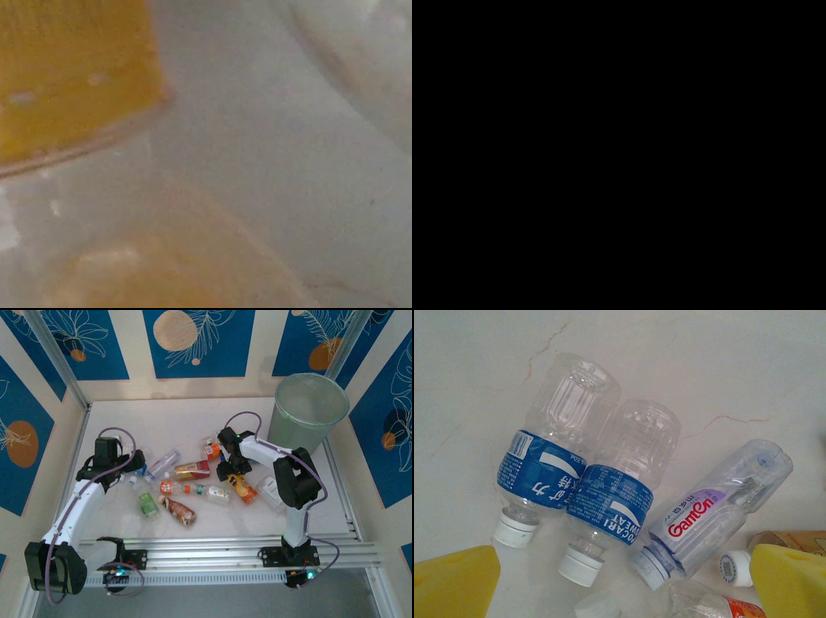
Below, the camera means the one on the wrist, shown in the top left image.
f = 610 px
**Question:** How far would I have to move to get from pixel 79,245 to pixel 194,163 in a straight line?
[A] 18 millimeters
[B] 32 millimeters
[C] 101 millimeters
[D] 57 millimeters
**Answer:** [B] 32 millimeters

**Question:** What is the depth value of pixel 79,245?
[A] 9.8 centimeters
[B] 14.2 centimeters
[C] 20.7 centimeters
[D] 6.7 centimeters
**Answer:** [D] 6.7 centimeters

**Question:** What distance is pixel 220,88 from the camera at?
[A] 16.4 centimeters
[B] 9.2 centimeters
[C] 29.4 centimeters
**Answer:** [B] 9.2 centimeters

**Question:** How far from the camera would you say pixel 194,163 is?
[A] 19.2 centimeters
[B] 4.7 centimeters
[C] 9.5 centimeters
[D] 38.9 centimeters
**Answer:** [C] 9.5 centimeters

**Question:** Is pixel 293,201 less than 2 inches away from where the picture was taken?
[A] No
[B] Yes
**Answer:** [A] No

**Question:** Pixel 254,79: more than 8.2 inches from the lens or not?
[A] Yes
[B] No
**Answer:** [B] No

